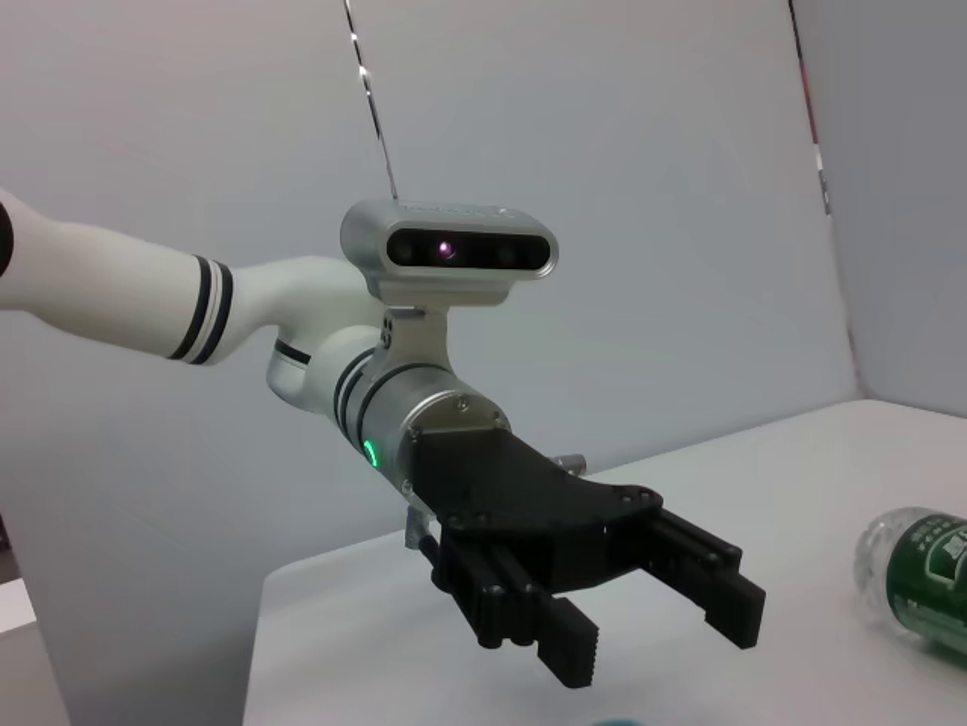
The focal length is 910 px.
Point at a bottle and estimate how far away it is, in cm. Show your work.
Location: (922, 583)
Opposite edges: (909, 507), (909, 642)
Size in pixels = 642 - 507 = 135 px
Actual size: about 6.6 cm
Depth = focal length * actual size / size in pixels = 910 * 6.6 / 135 = 44.5 cm
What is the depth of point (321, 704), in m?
0.525
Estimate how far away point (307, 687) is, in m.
0.550
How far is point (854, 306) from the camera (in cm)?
87.9
